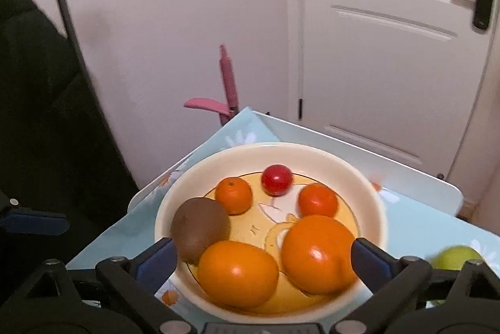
- object width the red cherry tomato at column 276, row 178: 3.1 cm
- estimated 3D distance, the big orange at column 316, row 247 to the red cherry tomato at column 276, row 178: 10.4 cm
- the red cherry tomato at column 276, row 178 depth: 29.3 cm
